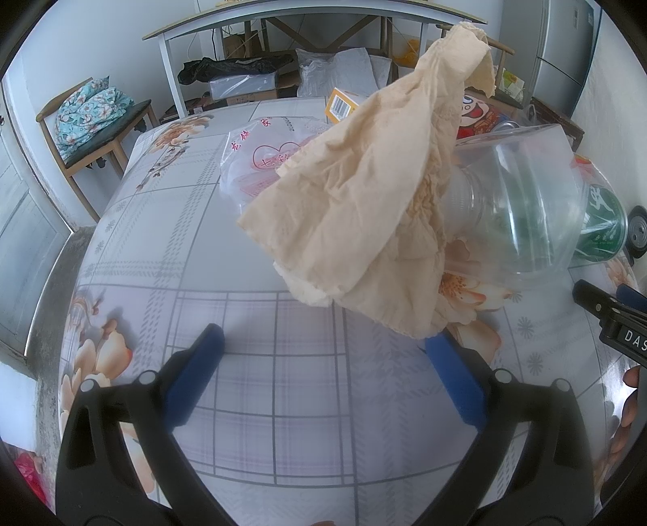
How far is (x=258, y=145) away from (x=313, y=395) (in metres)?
0.153

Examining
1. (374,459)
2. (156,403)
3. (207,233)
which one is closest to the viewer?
(156,403)

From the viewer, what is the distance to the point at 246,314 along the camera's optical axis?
0.407 feet

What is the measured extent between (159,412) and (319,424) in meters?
0.069

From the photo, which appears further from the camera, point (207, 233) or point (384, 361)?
point (207, 233)

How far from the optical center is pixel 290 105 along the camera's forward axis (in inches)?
11.57

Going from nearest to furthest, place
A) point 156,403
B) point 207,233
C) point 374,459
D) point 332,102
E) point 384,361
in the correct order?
point 156,403 < point 374,459 < point 384,361 < point 207,233 < point 332,102

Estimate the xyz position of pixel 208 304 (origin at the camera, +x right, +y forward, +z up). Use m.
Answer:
(-0.065, 0.127, -0.024)

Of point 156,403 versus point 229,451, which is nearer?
point 156,403

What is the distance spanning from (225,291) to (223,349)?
0.035 metres

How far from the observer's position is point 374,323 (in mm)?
121

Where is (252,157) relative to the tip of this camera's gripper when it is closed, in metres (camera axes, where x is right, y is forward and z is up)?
(-0.047, 0.019, 0.102)

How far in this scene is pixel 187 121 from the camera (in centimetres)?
28.6

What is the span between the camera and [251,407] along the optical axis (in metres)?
0.096

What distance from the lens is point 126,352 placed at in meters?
0.105

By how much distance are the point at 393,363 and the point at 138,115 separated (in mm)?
1169

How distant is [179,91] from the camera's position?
0.722 metres

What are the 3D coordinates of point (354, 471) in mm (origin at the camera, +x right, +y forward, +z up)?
(13, 79, -92)

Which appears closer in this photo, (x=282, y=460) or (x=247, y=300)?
(x=282, y=460)

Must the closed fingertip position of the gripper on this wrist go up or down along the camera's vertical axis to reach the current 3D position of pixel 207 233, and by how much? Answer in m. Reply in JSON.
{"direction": "up", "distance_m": 0.053}

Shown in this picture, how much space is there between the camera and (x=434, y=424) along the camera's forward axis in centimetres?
8.9

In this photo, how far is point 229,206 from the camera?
17.2cm

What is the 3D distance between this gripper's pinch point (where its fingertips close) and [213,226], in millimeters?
101

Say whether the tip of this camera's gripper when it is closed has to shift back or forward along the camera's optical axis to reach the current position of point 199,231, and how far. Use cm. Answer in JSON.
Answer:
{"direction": "forward", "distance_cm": 2.7}

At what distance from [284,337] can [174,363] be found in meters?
0.057

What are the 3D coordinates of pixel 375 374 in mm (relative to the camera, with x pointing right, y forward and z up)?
(23, 106, -53)

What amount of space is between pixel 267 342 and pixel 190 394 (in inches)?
2.03
